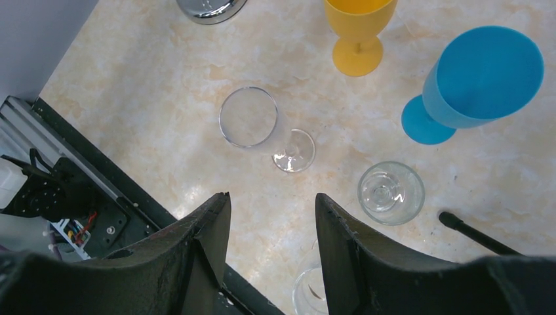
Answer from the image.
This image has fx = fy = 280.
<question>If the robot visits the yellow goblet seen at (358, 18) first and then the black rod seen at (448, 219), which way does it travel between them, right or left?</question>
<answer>right</answer>
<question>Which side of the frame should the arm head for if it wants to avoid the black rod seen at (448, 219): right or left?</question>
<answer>left</answer>
